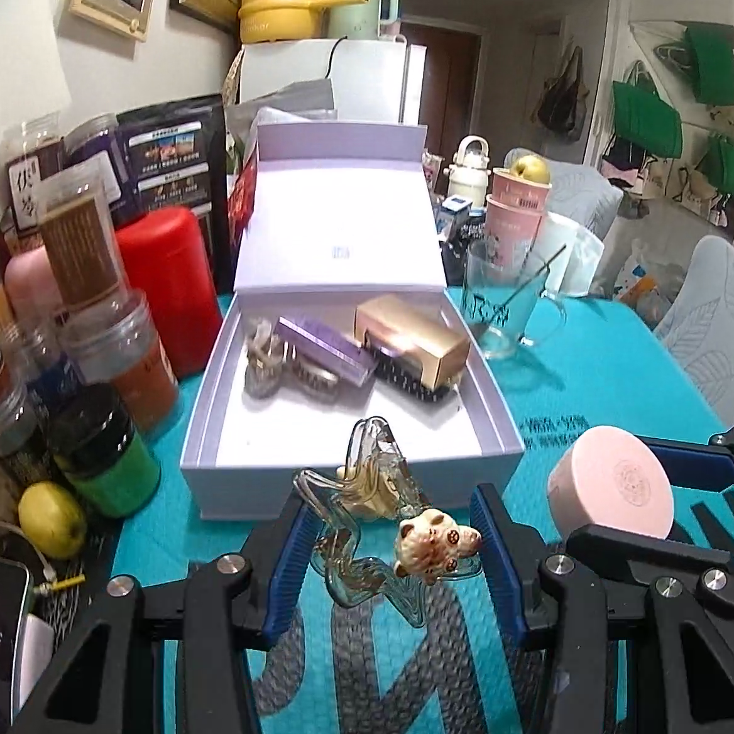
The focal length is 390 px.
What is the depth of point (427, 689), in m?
0.171
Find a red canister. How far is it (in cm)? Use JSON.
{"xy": [164, 255], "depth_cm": 27.0}
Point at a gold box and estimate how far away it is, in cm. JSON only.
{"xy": [436, 349], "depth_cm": 31.0}
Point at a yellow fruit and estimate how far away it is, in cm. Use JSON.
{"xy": [530, 167], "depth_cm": 42.8}
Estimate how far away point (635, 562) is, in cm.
8.5
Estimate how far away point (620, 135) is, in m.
1.355
